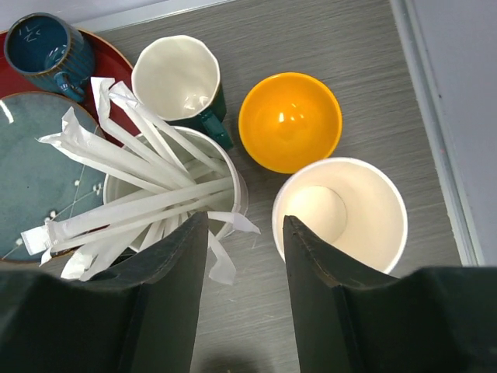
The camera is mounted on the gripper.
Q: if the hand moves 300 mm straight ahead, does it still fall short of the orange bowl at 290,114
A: no
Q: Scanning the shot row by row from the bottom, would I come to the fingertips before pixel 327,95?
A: yes
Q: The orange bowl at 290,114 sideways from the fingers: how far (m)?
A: right: 0.051 m
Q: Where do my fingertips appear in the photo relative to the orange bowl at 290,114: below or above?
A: below
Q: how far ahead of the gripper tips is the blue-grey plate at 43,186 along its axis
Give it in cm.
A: 16.3 cm
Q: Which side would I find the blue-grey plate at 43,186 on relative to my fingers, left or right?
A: left
